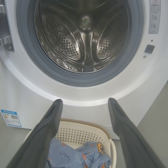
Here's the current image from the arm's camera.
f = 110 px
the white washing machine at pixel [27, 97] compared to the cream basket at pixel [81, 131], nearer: The white washing machine
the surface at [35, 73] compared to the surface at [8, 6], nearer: The surface at [8, 6]
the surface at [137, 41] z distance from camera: 29.5cm
